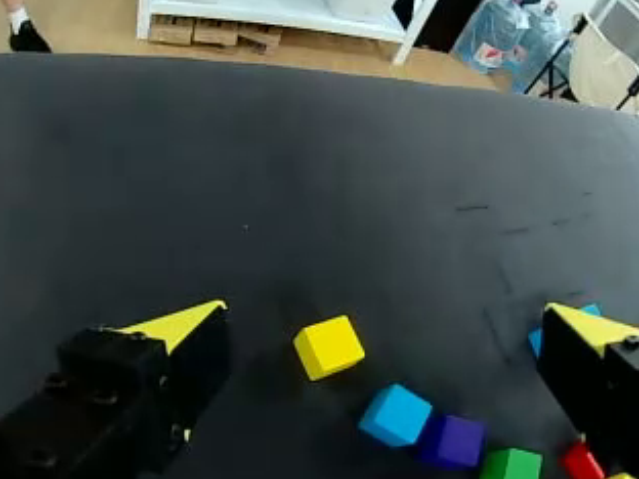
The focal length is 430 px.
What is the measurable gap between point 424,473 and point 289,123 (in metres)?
0.31

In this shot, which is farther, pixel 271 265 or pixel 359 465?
pixel 271 265

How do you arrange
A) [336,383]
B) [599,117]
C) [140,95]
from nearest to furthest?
[336,383]
[140,95]
[599,117]

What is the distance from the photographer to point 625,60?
1.23 metres

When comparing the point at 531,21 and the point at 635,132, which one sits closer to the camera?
the point at 635,132

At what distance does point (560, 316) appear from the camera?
96mm

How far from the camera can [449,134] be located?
17.82 inches

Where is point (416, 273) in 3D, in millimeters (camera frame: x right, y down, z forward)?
(78, 29, 344)

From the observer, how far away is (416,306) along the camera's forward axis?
0.33 meters

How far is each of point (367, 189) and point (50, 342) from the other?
0.925 ft

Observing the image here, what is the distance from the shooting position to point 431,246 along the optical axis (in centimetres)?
36.3

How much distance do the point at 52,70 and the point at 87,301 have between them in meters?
0.23

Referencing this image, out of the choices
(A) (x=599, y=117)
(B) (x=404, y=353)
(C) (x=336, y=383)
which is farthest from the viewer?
(A) (x=599, y=117)

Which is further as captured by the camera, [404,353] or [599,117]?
[599,117]

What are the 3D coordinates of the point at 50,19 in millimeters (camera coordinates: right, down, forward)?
(-1138, -797, 1333)

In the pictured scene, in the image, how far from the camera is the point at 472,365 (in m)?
0.31

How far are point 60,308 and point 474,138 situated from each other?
1.448 ft

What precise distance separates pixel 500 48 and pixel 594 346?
7.254ft

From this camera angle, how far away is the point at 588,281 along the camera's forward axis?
0.40 m

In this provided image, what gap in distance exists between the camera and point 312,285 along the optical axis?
0.31 m

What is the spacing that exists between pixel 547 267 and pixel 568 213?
99 millimetres

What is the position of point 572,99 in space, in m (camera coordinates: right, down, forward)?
(1.145, -0.605, 1.636)

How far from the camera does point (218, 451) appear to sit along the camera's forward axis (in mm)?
235
